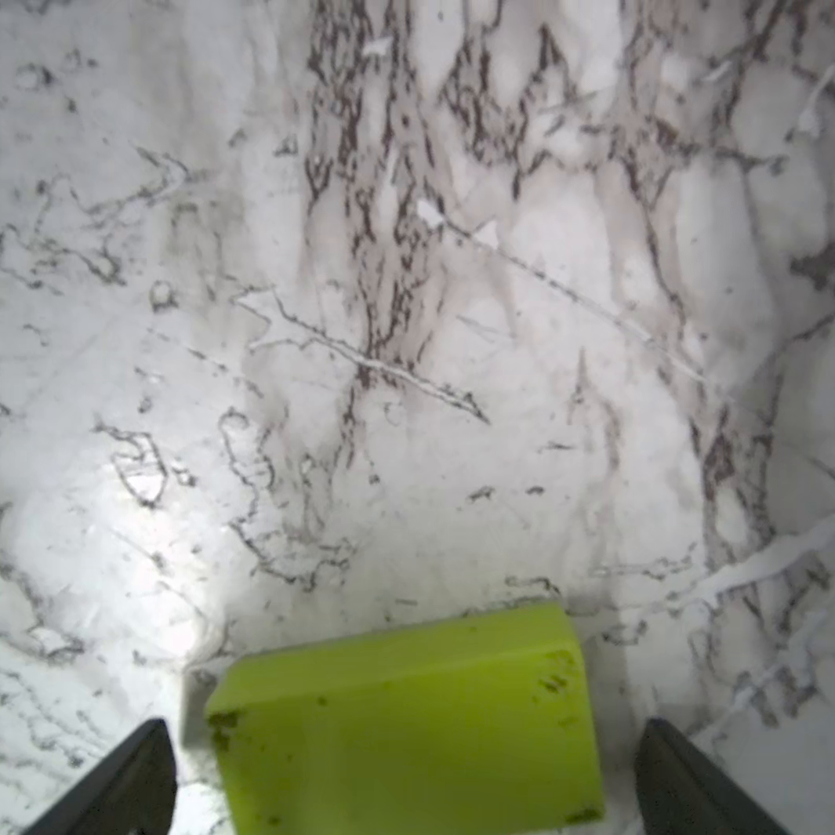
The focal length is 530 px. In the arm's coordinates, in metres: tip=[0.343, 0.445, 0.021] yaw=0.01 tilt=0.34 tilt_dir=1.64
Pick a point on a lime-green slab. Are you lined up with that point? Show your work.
Lime-green slab: at (415, 736)
Spot straight below the gripper: (400, 751)
Error right in the picture ≈ 0.003 m
Error up in the picture ≈ 0.010 m
Picture right, in the arm's axes = (cos(yaw), sin(yaw)) = (cos(0.01), sin(0.01)) = (1.000, 0.010)
Picture up, in the arm's axes = (-sin(yaw), cos(yaw)) = (-0.010, 1.000)
Move = error right × picture right + error up × picture up = 0.003 × (1.000, 0.010) + 0.010 × (-0.010, 1.000) = (0.003, 0.010) m
Target = tip + move = (0.343, 0.445) + (0.003, 0.010) = (0.346, 0.455) m
Length of the move = √(0.003² + 0.010²) = 0.010 m
Lined up (within 0.02 m)? 0.010 < 0.02, so yes
